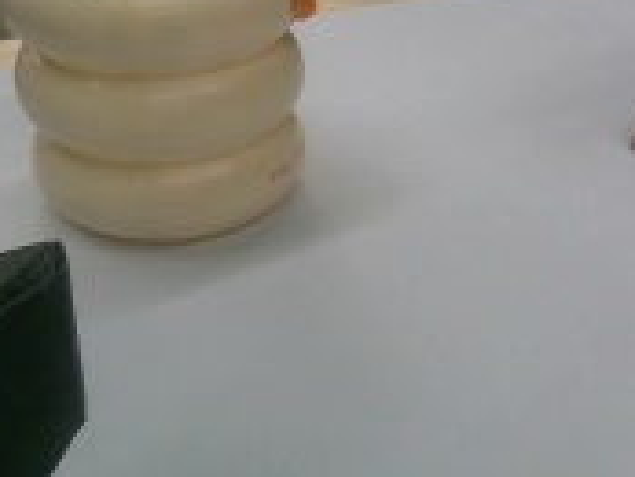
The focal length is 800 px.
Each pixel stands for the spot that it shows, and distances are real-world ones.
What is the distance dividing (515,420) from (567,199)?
0.126 m

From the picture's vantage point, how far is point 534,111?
0.388 m

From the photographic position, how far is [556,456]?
0.215 m

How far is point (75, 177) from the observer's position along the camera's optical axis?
28.5cm

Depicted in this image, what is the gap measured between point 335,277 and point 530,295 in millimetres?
68

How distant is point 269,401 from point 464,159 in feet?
0.531

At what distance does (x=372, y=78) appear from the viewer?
42.0 centimetres

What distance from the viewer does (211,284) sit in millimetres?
279

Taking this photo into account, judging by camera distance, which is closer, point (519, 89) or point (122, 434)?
point (122, 434)

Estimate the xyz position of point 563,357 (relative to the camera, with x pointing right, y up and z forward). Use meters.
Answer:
(0.078, -0.038, 0.247)

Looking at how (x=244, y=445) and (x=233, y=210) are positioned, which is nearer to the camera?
(x=244, y=445)

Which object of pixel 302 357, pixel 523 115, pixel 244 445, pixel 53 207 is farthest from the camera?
pixel 523 115

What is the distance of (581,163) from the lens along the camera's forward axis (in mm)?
347

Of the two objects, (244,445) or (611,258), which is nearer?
(244,445)

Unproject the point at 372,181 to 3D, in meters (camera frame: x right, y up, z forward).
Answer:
(0.024, 0.024, 0.334)

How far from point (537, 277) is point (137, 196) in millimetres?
143

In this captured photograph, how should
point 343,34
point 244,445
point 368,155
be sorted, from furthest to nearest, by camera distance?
point 343,34 > point 368,155 > point 244,445

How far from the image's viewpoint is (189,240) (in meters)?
0.298

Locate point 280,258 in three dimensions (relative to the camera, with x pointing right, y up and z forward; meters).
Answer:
(-0.013, -0.007, 0.292)

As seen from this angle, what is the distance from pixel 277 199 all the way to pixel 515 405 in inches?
4.81

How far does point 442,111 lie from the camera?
388 millimetres

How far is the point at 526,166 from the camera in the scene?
0.343 meters

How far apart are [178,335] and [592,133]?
0.222 meters
